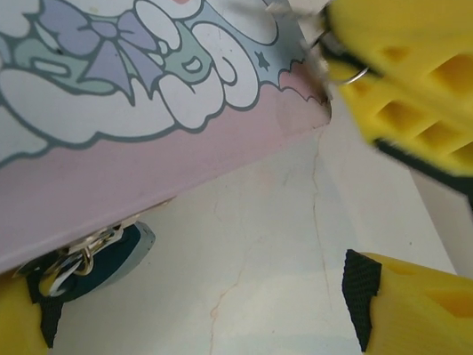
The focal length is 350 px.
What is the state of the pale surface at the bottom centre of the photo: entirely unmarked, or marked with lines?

Marked with thin brownish lines

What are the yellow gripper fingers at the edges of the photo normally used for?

They are used for grasping and holding objects.

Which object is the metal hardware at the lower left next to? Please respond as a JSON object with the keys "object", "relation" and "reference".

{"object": "metal hardware", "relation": "next to", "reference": "dark teal object"}

how much left or right till im lined up with the pale blue cartoon tin at 91,61
(Unit: millimeters)

left by 16 millimeters

